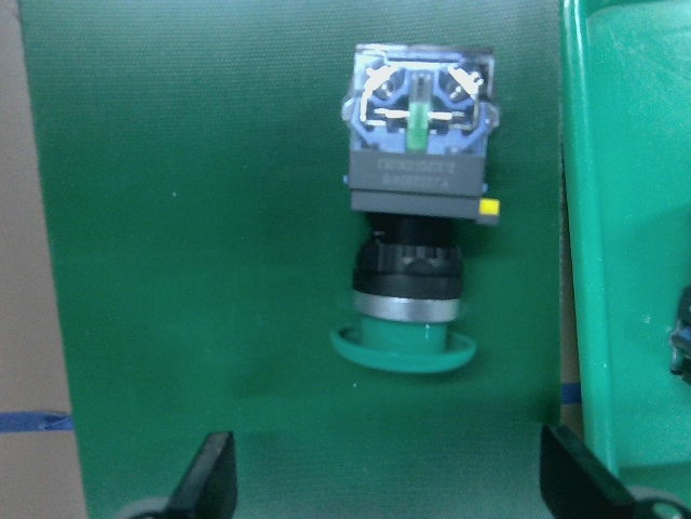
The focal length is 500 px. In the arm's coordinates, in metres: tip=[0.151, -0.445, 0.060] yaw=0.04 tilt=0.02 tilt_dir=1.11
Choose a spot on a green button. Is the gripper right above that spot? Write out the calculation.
Green button: pixel (415, 249)
Spot straight below the gripper: (384, 440)
Gap right in the picture ~ 0.007 m
Gap up in the picture ~ 0.063 m
Picture right, in the arm's axes = (cos(yaw), sin(yaw)) = (cos(0.04), sin(0.04)) = (0.999, 0.040)
Picture up, in the arm's axes = (-sin(yaw), cos(yaw)) = (-0.040, 0.999)
Move = gap right * picture right + gap up * picture up = 0.007 * (0.999, 0.040) + 0.063 * (-0.040, 0.999) = (0.004, 0.063) m
Goal = tip + move = (0.151, -0.445) + (0.004, 0.063) = (0.155, -0.382) m
Distance to move = sqrt(0.004**2 + 0.063**2) = 0.063 m
Lined up (within 0.02 m)? 0.063 >= 0.02, so no
